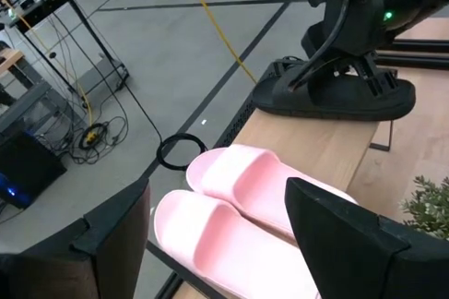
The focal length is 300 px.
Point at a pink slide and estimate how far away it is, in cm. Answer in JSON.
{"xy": [238, 173], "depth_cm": 40.2}
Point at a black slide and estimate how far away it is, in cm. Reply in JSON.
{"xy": [343, 97], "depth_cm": 46.0}
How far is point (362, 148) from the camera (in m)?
0.420
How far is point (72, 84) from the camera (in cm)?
286.3
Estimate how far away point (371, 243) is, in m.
0.062
